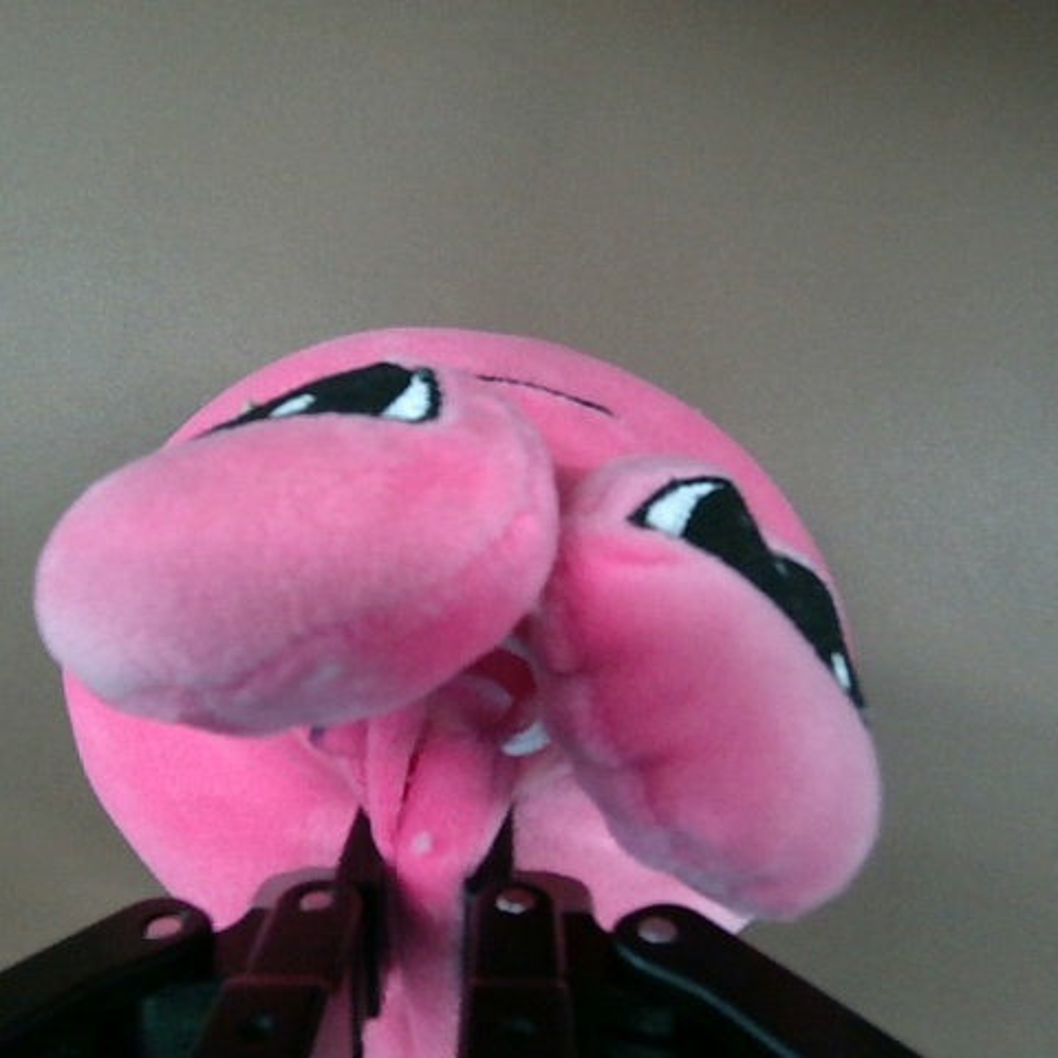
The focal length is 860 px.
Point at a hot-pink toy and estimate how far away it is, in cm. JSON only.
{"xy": [437, 583], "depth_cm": 10.5}
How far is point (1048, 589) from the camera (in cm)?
26.9
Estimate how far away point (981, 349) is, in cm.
26.8
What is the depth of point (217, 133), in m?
0.260
